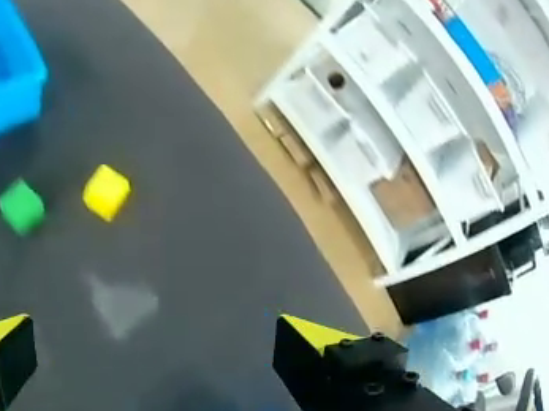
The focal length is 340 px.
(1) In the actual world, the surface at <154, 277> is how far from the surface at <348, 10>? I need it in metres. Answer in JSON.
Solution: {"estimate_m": 1.325}
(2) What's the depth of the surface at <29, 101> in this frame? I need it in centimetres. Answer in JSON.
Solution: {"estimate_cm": 24.6}
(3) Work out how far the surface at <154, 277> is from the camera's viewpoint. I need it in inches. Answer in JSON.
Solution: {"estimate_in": 11.7}
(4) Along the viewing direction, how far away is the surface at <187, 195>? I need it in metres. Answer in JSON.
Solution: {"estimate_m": 0.355}
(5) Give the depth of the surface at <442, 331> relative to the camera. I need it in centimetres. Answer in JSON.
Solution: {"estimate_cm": 151.0}
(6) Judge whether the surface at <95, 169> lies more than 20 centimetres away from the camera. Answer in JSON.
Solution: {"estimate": true}
